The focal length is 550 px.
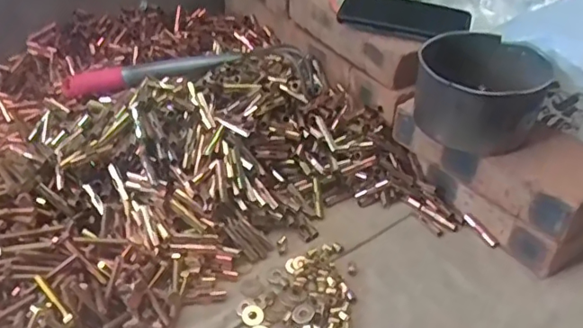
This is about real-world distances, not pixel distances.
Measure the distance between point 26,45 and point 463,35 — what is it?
604 millimetres

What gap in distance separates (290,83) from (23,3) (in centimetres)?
44.0

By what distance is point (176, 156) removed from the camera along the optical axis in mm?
587

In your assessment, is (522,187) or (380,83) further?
(380,83)

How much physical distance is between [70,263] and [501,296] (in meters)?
0.43

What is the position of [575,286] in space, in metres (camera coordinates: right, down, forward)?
(0.289, 0.124, 0.560)

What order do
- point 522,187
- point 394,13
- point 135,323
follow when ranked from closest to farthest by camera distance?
point 135,323 → point 522,187 → point 394,13

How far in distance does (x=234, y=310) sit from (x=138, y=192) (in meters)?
0.16

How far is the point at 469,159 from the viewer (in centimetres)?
59.0

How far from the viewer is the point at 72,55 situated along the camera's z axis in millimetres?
794

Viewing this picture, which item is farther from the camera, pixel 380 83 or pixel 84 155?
pixel 380 83

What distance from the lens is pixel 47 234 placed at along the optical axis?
0.56 meters

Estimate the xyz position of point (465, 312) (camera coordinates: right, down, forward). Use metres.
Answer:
(0.174, 0.148, 0.550)

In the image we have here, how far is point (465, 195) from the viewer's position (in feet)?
2.07

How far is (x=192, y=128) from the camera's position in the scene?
610 millimetres

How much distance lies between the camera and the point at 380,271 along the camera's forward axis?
0.59 metres

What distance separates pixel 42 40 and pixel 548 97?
68.4 cm

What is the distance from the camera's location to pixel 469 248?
2.028 ft

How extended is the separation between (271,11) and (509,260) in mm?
478

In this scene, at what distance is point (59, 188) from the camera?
1.895ft

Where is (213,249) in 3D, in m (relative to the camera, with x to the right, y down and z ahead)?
(-0.081, 0.089, 0.572)

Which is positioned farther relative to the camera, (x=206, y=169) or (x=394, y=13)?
(x=394, y=13)

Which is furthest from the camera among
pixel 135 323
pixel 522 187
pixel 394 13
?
pixel 394 13
